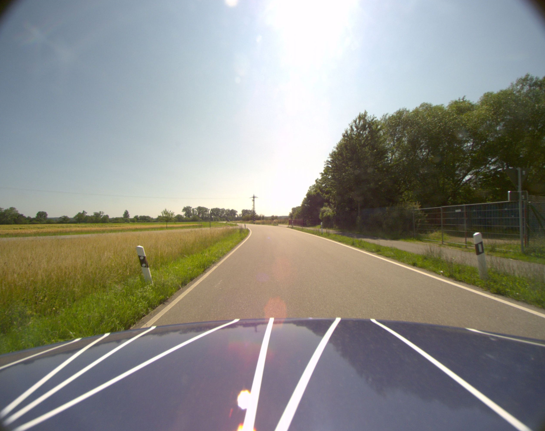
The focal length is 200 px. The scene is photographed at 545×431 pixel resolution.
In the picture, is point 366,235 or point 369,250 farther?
point 366,235

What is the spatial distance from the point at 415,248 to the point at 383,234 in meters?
5.87

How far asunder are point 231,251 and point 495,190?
3197 centimetres

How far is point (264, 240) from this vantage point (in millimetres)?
14814

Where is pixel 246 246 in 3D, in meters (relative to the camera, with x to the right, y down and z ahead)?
(-1.62, 1.93, 12.11)

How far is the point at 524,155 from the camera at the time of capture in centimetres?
2071

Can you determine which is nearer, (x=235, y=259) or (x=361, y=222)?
(x=235, y=259)

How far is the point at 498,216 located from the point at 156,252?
29238 millimetres

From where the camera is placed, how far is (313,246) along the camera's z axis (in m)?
11.0

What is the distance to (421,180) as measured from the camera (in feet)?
66.0

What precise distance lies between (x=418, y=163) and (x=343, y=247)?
17.6 m

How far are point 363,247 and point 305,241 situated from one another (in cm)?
440

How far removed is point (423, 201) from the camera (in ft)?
67.9

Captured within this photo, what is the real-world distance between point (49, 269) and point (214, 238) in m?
9.93

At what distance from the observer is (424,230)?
615 inches

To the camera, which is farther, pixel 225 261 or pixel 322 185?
pixel 322 185

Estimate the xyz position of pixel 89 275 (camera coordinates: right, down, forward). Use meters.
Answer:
(-4.40, 1.44, 4.70)

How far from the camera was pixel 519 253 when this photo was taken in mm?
6519

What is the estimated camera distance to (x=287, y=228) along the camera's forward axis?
96.0ft

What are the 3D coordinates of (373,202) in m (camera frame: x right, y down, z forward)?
(12.82, -1.58, 24.96)

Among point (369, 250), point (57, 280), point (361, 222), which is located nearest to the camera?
point (57, 280)

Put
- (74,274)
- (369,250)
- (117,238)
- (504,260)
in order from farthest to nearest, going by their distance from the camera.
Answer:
1. (117,238)
2. (369,250)
3. (504,260)
4. (74,274)

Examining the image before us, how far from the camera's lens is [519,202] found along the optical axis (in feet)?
21.4
